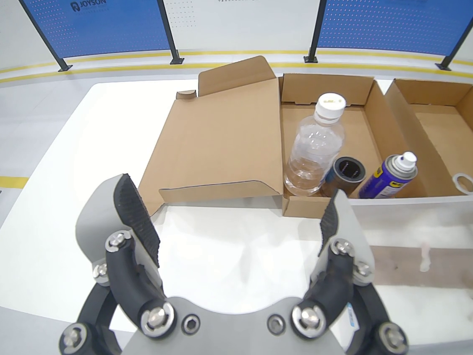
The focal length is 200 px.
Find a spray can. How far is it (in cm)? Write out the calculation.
Pixel: (397, 171)
Edge pixels: (378, 168), (400, 189)
Span in pixels = sqrt((400 - 378)**2 + (189 - 168)**2) = 30 px
Actual span ~ 4.4 cm
Depth = focal length * actual span / span in pixels = 200 * 4.4 / 30 = 29.3 cm
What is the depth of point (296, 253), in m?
0.32
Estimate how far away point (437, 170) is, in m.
0.33
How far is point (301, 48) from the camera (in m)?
2.07
